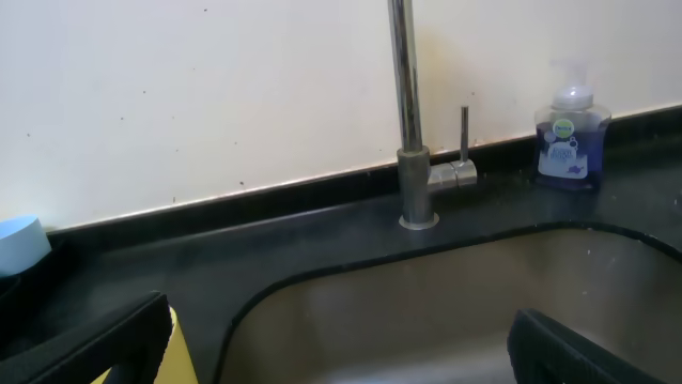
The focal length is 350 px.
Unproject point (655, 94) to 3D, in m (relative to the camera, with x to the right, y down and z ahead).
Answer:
(0.451, -0.139, 0.503)

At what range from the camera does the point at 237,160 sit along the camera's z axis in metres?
0.485

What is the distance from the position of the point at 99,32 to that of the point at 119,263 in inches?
11.68

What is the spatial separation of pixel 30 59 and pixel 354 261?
453 mm

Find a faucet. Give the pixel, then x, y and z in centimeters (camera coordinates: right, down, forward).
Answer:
[405,118], at (6.9, -7.9, 37.7)

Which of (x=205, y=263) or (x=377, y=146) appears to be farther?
(x=377, y=146)

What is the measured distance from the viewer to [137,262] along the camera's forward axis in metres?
0.475

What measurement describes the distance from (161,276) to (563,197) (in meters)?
0.506

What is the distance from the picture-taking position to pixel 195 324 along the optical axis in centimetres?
34.7

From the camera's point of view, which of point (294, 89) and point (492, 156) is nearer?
point (294, 89)

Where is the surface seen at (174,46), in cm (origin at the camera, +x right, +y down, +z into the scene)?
(-20.2, -17.7, 42.4)

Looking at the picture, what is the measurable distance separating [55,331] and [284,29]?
0.428 m

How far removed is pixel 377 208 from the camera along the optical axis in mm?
482

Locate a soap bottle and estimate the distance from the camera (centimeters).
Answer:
(570, 135), 42.0 centimeters

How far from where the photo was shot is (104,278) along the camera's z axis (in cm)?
45.5

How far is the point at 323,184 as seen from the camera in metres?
0.492

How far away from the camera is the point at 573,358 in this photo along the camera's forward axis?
0.240 feet

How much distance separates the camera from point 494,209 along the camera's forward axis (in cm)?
42.8

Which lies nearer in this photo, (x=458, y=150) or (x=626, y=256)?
(x=626, y=256)
